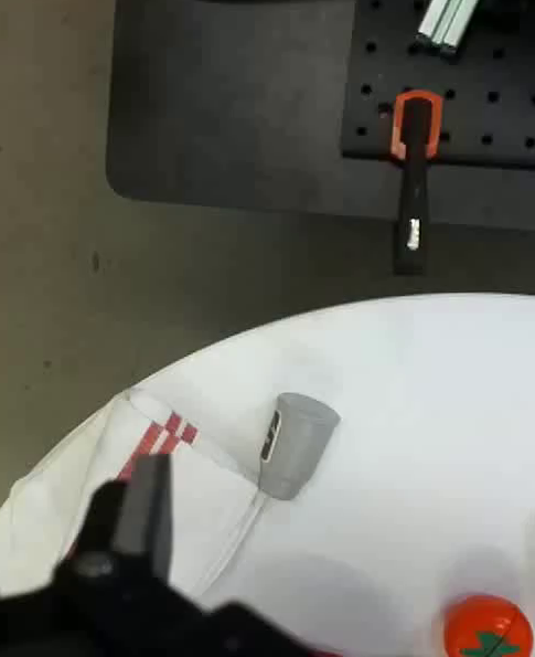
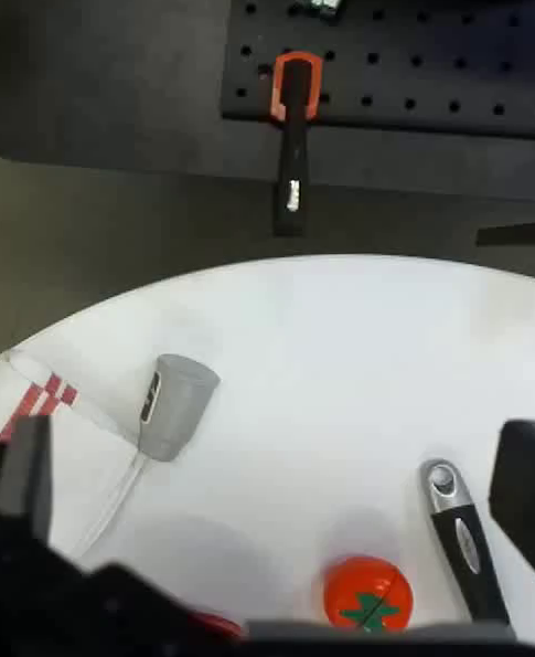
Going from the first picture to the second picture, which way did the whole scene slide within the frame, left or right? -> left
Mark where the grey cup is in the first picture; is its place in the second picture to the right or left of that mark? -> left
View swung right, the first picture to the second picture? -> yes
